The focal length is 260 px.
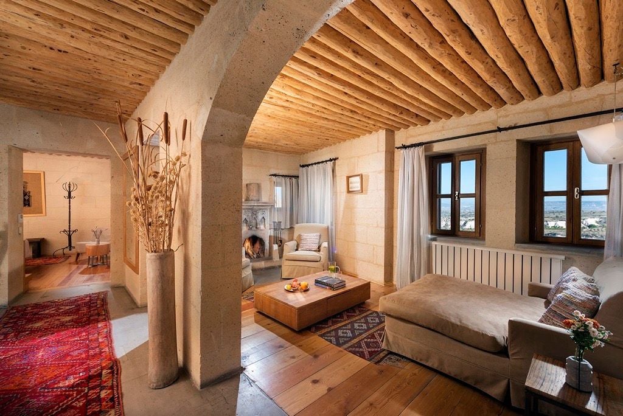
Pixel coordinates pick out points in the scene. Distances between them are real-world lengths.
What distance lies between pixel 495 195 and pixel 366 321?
2205 mm

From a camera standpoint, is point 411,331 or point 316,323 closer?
point 411,331

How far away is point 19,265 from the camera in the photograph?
3.49 m

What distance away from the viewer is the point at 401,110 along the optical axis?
337 cm

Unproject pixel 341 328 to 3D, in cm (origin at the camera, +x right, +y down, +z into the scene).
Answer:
(31, 126, 271)

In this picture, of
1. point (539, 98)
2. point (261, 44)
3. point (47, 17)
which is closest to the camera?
point (261, 44)

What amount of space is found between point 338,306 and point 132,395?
1.96 metres

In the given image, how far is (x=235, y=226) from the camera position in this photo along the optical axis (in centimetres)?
189

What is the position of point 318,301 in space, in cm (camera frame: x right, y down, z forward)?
(7, 99, 276)

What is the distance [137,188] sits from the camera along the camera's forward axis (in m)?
1.83

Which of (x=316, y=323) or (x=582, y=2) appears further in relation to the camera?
(x=316, y=323)

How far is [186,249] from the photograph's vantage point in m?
1.94

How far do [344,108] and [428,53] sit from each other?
4.11 ft

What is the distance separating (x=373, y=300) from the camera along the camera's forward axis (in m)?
3.49

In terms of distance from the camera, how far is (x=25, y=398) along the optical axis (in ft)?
5.51

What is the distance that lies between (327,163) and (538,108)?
3.18m

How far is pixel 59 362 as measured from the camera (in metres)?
2.06

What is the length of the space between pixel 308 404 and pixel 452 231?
312 cm

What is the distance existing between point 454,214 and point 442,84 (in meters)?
1.93

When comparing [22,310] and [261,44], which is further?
[22,310]

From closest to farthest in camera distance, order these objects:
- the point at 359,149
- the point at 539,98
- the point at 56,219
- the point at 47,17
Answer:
the point at 47,17, the point at 539,98, the point at 359,149, the point at 56,219

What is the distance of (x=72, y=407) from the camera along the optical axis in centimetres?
160

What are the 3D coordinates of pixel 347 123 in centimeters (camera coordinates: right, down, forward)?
(53, -125, 386)
